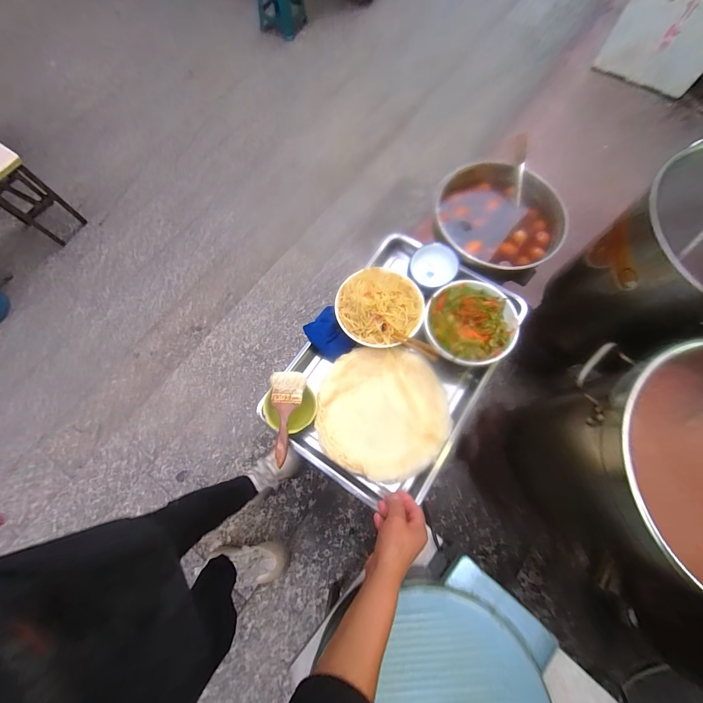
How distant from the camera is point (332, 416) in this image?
0.692 metres

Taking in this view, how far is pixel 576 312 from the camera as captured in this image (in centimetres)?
77.1

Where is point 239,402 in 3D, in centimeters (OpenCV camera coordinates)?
(-44.3, 20.3, 125.1)

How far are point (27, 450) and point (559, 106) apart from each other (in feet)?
9.131

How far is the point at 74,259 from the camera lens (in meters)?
1.653

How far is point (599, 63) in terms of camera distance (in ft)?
5.444

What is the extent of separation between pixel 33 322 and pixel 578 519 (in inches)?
89.40

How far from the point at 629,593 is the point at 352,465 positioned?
0.841 m

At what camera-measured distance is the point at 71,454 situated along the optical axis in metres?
1.338

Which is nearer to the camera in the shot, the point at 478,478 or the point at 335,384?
the point at 335,384

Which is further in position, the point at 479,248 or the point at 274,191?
the point at 274,191

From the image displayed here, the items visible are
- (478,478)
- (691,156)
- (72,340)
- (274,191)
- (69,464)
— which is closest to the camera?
(691,156)

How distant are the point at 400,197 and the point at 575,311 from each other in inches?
41.80

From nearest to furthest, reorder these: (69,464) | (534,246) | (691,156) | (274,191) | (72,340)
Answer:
1. (691,156)
2. (534,246)
3. (69,464)
4. (72,340)
5. (274,191)

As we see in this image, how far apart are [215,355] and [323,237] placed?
778 millimetres

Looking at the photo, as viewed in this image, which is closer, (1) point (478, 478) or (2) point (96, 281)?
(1) point (478, 478)

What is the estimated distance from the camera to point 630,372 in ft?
1.620

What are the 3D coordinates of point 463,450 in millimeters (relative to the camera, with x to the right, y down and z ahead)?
(352, 309, 993)

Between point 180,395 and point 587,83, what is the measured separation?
2.396 meters

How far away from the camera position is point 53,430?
53.50 inches

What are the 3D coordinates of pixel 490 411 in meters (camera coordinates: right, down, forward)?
(0.445, 0.192, 1.014)

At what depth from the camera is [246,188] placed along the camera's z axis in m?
1.894

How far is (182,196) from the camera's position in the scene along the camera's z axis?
6.087ft
